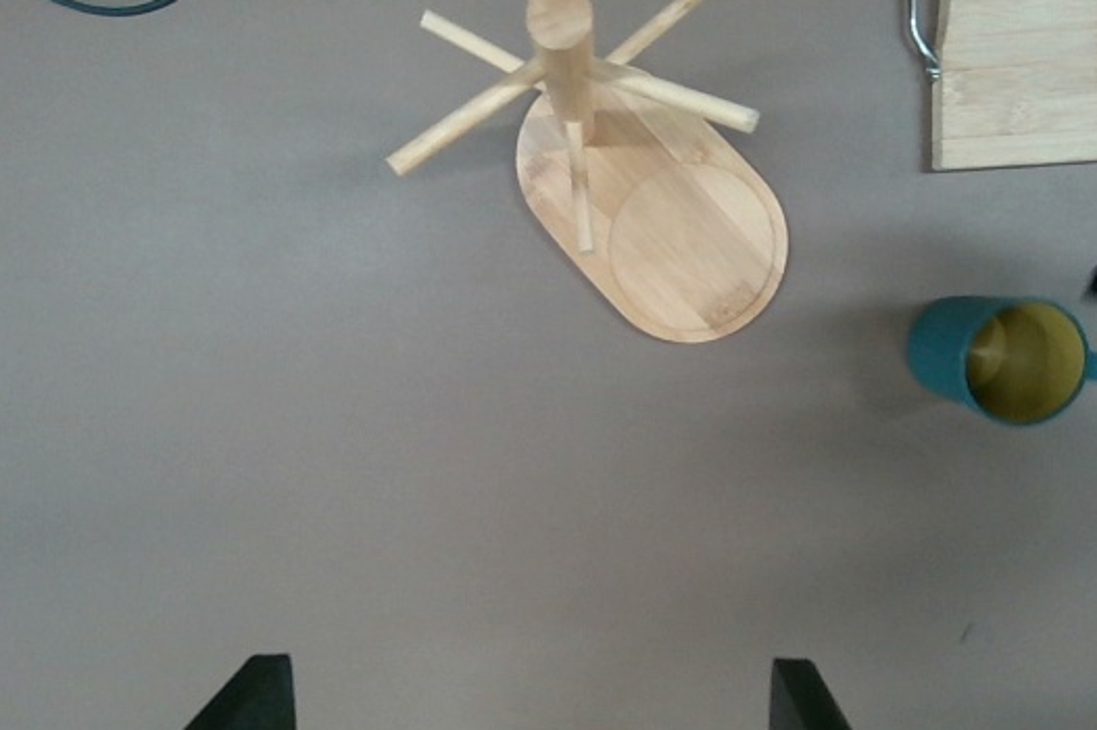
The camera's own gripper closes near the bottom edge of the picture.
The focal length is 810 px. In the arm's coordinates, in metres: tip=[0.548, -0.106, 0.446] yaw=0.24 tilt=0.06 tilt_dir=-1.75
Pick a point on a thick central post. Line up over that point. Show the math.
Thick central post: pixel (559, 15)
Going straight down, the gripper lands at: (582, 397)
Gap right in the picture ~ 0.002 m
Gap up in the picture ~ 0.182 m
Picture right, in the arm's axes = (cos(yaw), sin(yaw)) = (cos(0.24), sin(0.24)) = (0.971, 0.238)
Picture up, in the arm's axes = (-sin(yaw), cos(yaw)) = (-0.238, 0.971)
Move = gap right * picture right + gap up * picture up = 0.002 * (0.971, 0.238) + 0.182 * (-0.238, 0.971) = (-0.041, 0.177) m
New position = tip + move = (0.548, -0.106) + (-0.041, 0.177) = (0.507, 0.071) m
Length of the move = sqrt((-0.041)**2 + 0.177**2) = 0.182 m
Lined up to begin with (within 0.02 m)? 0.182 >= 0.02, so no
